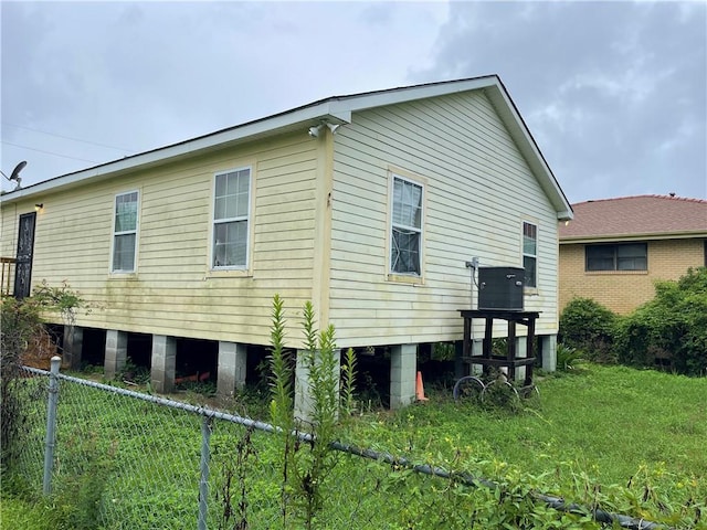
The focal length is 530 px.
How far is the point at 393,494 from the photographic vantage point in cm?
211

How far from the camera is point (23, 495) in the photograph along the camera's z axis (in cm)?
383

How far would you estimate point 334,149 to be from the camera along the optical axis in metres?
6.49

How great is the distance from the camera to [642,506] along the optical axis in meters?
1.58

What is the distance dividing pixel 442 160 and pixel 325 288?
361cm

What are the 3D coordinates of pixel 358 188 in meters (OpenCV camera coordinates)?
(0.07, -1.01, 6.93)

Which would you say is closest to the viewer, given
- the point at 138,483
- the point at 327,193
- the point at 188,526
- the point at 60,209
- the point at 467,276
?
the point at 188,526

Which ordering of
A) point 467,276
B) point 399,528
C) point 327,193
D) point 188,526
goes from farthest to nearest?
point 467,276 > point 327,193 > point 188,526 > point 399,528

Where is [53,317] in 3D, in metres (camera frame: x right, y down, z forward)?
(-6.17, 1.08, 10.87)

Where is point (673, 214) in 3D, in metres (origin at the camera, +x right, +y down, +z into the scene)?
(9.96, -1.56, 16.45)

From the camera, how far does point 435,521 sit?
6.35 ft

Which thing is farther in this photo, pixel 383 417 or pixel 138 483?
pixel 383 417

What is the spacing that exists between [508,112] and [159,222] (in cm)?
676

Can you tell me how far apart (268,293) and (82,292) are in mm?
5341

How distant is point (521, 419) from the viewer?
7066 millimetres

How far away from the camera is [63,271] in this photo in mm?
10938

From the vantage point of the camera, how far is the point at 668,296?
1373cm

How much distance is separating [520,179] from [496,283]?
387 cm

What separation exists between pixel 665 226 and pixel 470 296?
31.5 ft

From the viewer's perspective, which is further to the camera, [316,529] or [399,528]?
[399,528]

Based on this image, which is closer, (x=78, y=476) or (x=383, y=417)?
(x=78, y=476)

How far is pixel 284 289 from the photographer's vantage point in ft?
22.1

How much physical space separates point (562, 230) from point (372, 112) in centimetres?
1235
